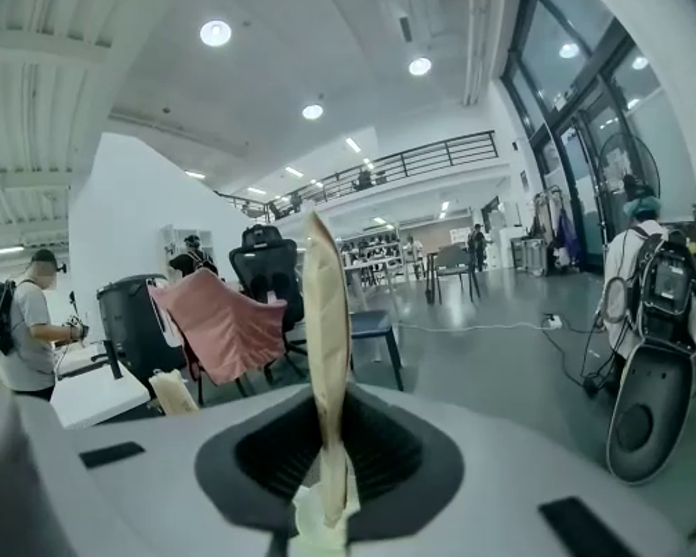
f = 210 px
### Is the camera more than 2 metres away from the spot at pixel (410, 300)? Yes or no?
Yes.

### Camera-to-spot at pixel (261, 126) range?
5.23 metres.

### Which of these is closer to the viewer: the spot at pixel (326, 127) or the spot at pixel (488, 358)?
The spot at pixel (488, 358).

